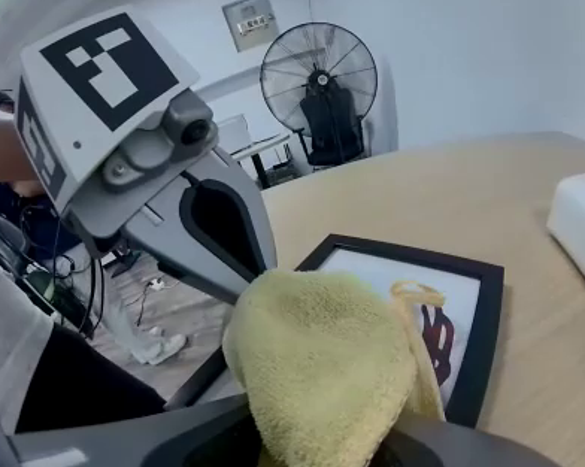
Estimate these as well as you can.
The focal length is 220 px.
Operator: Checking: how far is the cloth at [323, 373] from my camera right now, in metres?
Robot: about 0.065 m
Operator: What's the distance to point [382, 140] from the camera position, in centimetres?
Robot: about 191.1 cm
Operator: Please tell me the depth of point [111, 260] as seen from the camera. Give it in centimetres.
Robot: about 281.2 cm
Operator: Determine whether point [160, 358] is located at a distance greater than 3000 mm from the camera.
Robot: no
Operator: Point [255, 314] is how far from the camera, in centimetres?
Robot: about 8.7 cm
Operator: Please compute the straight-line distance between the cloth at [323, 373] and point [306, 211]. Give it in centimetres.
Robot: about 27.2 cm
